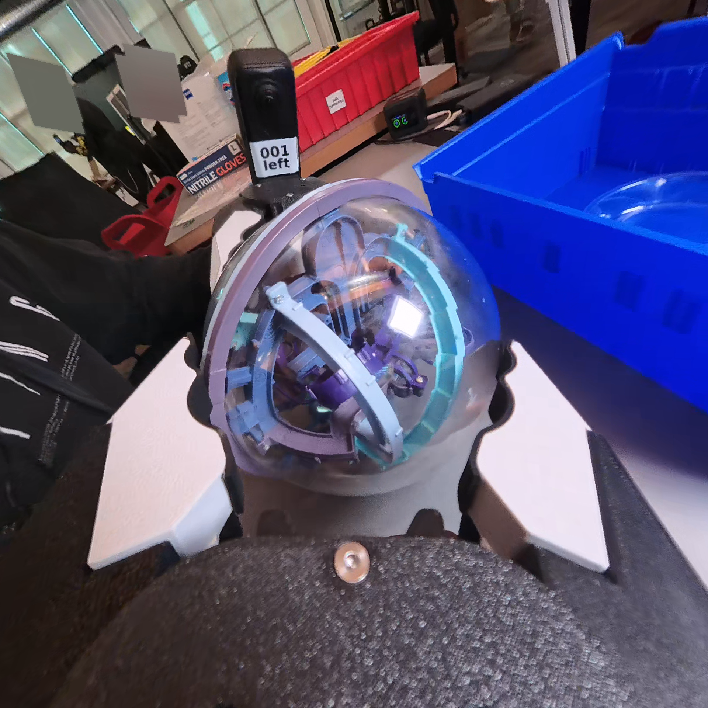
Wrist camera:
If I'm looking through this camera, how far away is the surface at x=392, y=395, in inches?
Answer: The camera is 4.7 inches from the surface at x=392, y=395.
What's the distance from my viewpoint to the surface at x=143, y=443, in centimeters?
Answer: That's 7.5 centimeters.
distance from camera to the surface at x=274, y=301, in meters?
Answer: Roughly 0.113 meters.
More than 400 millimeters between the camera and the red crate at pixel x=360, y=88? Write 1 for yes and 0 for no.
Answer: 1
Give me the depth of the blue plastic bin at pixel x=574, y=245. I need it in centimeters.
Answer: 16.2 centimeters or so.
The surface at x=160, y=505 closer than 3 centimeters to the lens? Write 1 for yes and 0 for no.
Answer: 0
